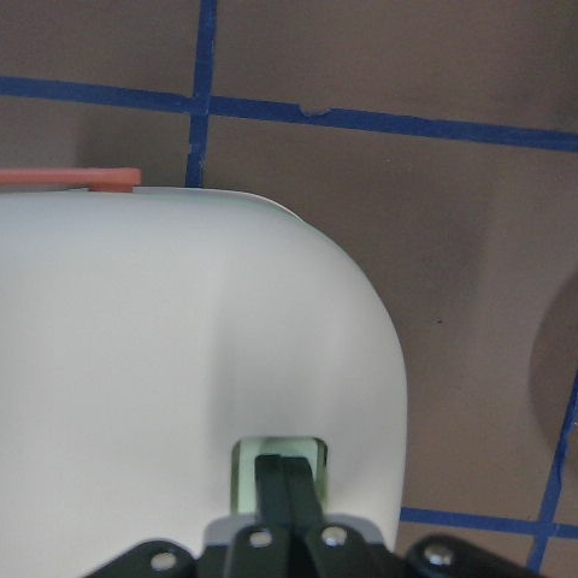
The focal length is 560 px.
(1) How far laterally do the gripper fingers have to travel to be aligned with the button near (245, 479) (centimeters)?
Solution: 1.0 cm to the left
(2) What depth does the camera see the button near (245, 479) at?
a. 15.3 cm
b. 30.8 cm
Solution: a
